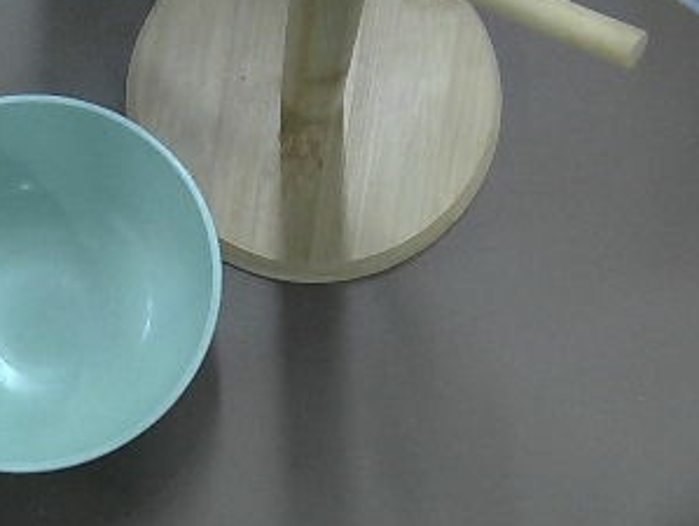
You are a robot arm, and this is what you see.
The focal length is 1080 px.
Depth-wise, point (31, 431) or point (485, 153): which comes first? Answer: point (31, 431)
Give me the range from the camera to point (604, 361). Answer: 0.443 meters
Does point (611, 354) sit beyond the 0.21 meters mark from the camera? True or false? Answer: true
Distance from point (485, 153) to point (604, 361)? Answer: 0.096 meters
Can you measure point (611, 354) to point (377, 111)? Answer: 0.135 meters
